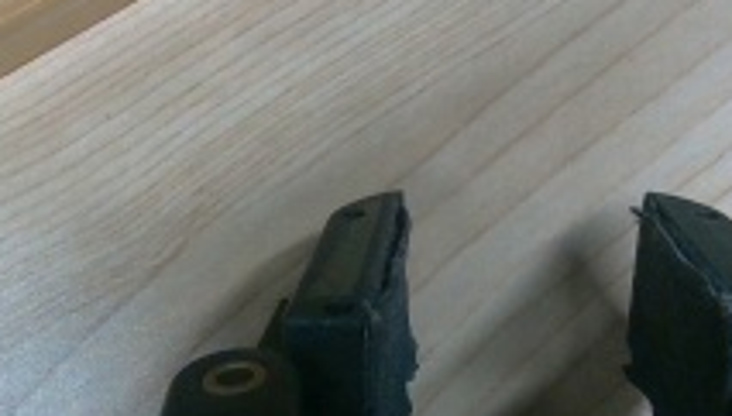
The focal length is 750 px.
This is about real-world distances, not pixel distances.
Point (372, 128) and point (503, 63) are 0.025 m apart.
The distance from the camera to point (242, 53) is 0.131 m.
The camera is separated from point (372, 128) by 0.124 m.
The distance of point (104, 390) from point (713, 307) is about 0.085 m.
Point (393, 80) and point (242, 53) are 0.026 m apart.
